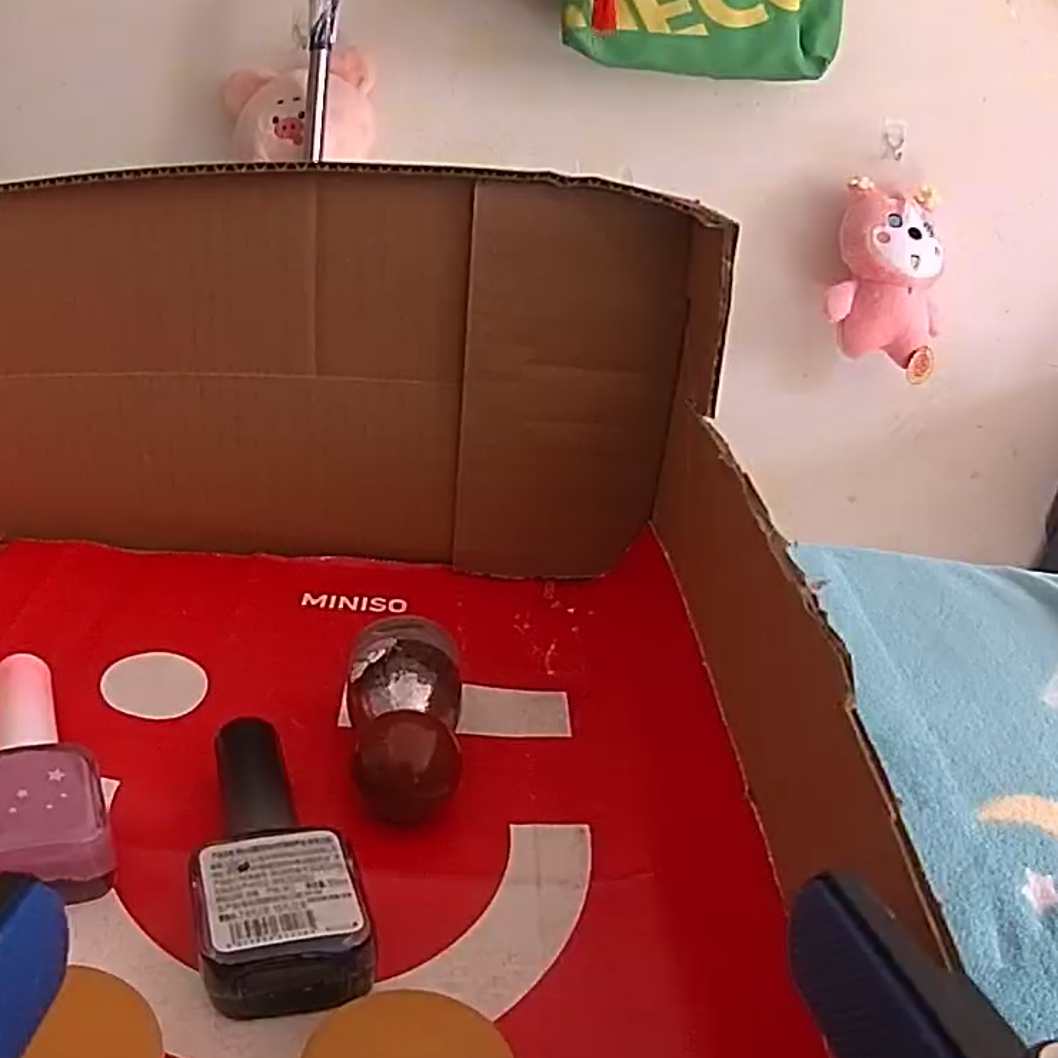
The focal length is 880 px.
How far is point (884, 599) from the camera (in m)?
0.331
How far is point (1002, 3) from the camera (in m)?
0.729
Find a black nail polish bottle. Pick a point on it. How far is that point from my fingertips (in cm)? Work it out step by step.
Where the fingertips would meet: pixel (431, 869), depth ≈ 12.9 cm
Black nail polish bottle: pixel (282, 917), depth ≈ 15.6 cm
Forward = object depth - fingertip depth = 15.6 - 12.9 = 2.7 cm
Right of the fingertips ≈ -2.8 cm
Down from the fingertips ≈ 1.7 cm
Distance = √(forward² + right² + down²) = √(2.7² + (-2.8)² + 1.7²) = 4.2 cm
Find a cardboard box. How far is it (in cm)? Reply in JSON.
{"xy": [369, 361], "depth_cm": 27.1}
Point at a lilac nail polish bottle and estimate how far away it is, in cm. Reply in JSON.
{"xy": [29, 812], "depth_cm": 17.2}
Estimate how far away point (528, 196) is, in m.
0.237
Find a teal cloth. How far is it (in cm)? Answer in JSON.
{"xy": [981, 664], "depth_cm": 29.2}
